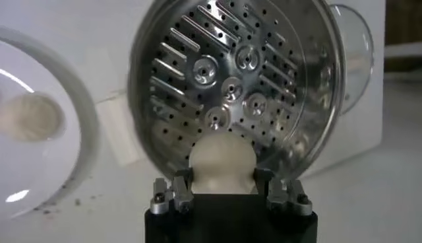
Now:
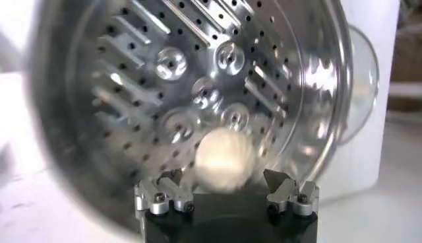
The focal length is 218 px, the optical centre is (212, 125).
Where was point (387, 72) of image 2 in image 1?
[381, 41]
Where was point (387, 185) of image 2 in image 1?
[390, 142]
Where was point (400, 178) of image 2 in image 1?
[402, 135]
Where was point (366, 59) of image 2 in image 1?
[359, 34]
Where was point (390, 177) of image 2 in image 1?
[392, 135]
